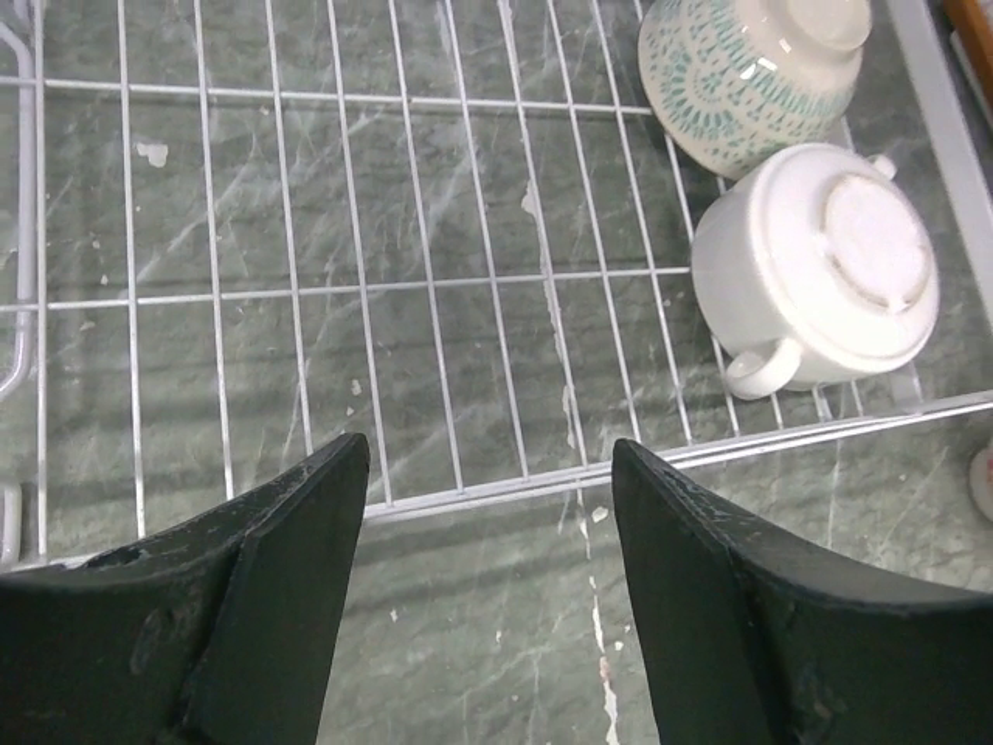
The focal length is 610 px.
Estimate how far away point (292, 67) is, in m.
0.29
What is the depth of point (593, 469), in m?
0.29
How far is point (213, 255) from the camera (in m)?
0.26
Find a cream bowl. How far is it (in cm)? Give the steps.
Position in the image: (813, 287)
Edge pixels: (784, 149), (842, 381)
Span in pixels = √((842 - 784)² + (381 - 149)²) = 239 px
Real span ≈ 10.3 cm
Distance from the camera = focal length × real span / span in pixels = 610 × 10.3 / 239 = 26.3 cm
